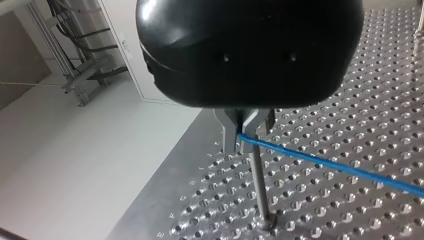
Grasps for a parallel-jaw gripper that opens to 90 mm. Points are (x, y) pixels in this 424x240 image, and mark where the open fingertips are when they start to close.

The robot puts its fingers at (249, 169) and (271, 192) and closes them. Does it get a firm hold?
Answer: Yes

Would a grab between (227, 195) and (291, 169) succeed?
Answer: No

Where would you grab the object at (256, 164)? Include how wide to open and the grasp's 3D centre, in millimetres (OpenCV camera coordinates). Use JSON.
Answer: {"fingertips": [[242, 162], [277, 204]], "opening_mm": 48, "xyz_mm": [33, 40, 224]}

